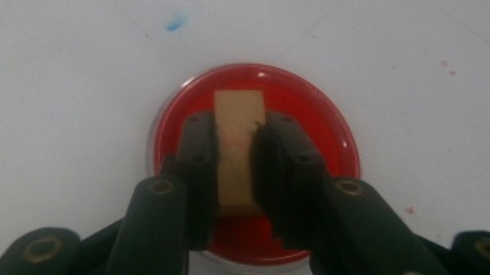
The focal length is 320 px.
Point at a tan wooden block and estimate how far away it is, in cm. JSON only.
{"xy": [239, 145], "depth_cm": 9.9}
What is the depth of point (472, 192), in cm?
13.8
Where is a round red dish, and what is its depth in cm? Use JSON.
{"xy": [335, 145], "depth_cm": 12.3}
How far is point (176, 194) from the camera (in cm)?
7.1
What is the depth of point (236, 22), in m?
0.157
